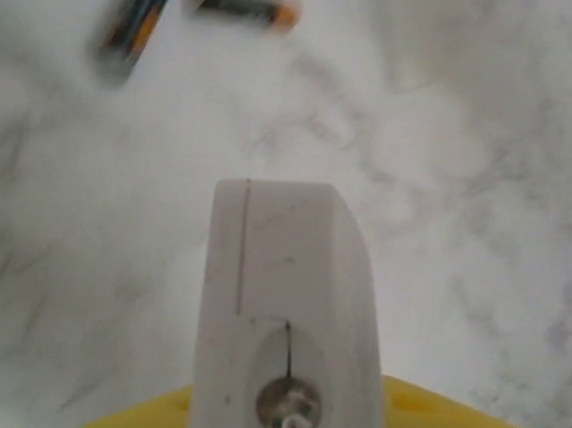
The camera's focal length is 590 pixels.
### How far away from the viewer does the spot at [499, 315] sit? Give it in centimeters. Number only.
39.3

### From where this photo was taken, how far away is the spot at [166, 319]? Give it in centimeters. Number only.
18.0

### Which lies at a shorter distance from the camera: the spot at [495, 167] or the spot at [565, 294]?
spot at [495, 167]

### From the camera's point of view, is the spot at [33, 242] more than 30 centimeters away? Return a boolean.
False

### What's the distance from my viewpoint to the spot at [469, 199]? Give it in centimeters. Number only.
34.8

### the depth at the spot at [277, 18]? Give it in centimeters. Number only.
19.8

